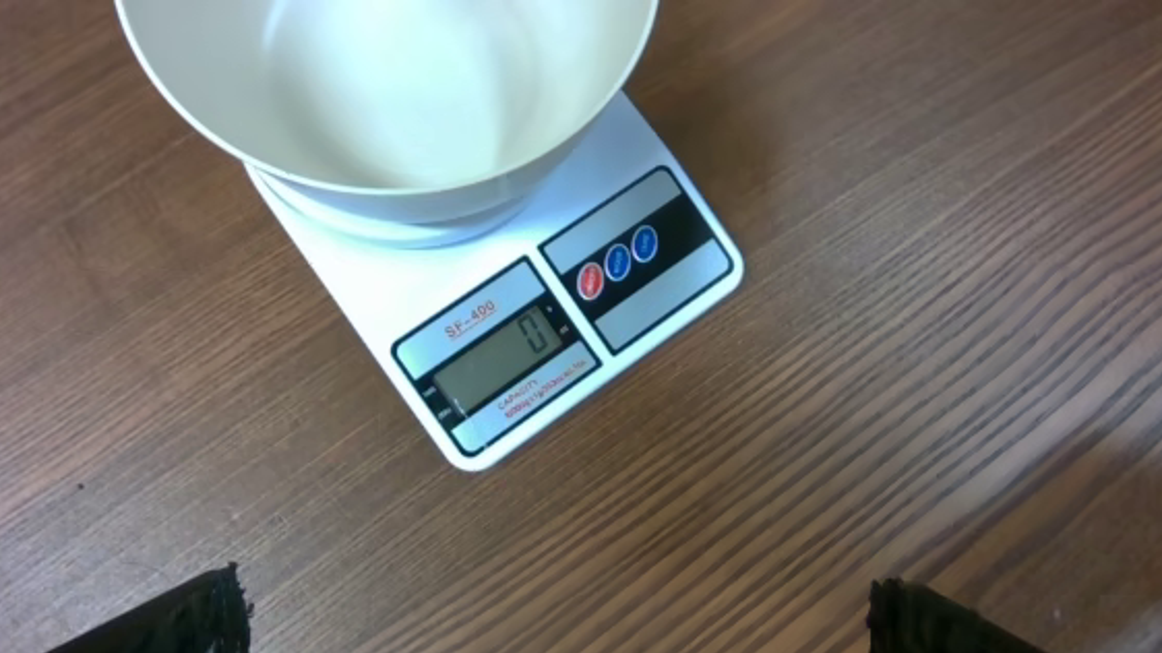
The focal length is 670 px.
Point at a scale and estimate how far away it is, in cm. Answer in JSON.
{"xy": [505, 319], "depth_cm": 27.2}
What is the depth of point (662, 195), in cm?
28.6
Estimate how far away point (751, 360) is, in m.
0.300
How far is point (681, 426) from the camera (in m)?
0.293
